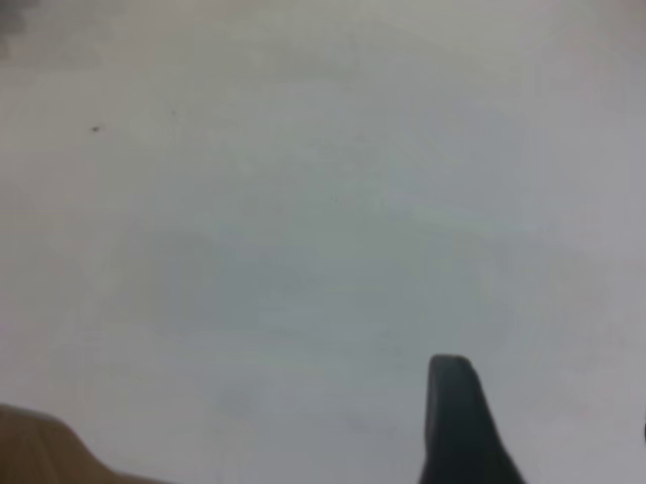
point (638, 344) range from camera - 47 centimetres.
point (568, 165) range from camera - 55 centimetres.
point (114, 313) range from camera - 46 centimetres.
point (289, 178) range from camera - 53 centimetres.
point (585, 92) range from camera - 60 centimetres.
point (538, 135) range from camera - 57 centimetres.
